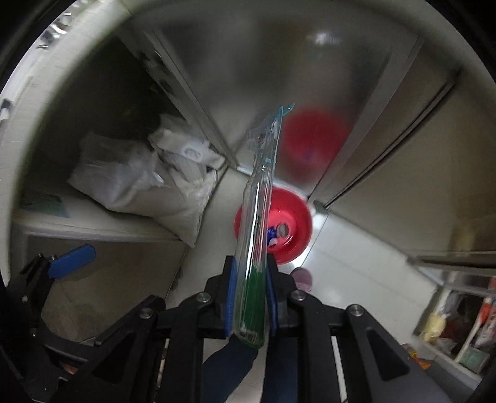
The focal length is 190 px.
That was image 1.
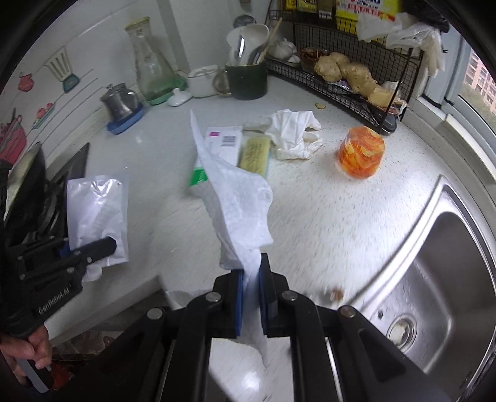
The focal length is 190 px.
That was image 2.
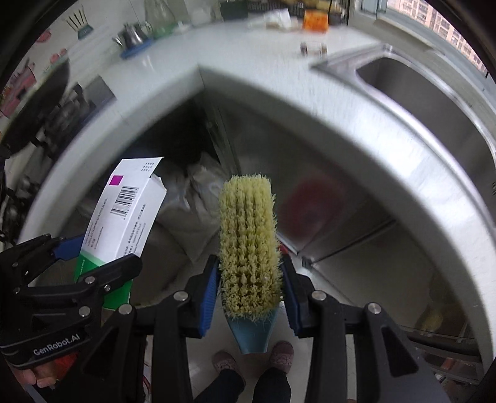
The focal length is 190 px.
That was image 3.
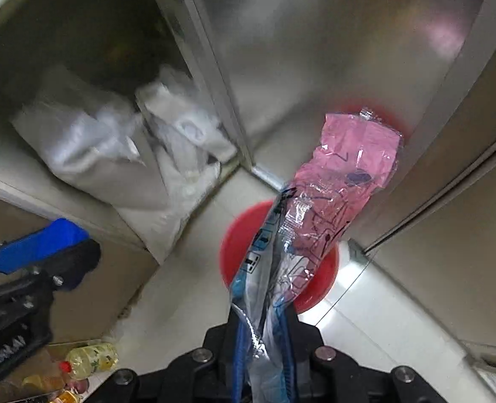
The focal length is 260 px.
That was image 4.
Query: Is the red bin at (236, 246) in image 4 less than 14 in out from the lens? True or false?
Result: false
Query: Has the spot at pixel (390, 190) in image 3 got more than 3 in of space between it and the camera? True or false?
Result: true
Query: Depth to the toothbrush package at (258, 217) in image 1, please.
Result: approx. 5.6 in
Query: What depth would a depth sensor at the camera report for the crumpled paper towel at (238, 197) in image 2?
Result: approx. 4.4 in
